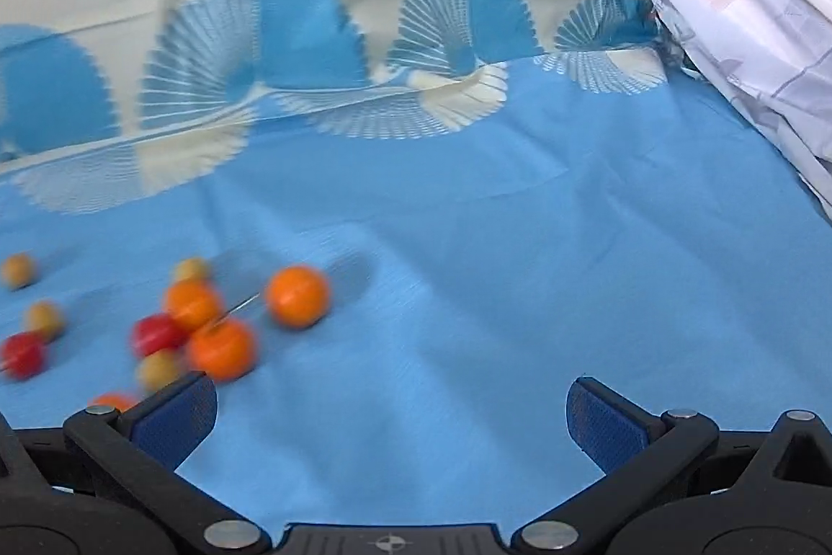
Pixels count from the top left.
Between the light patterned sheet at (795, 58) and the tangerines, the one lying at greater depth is the light patterned sheet.
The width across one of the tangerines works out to 4.0 cm.
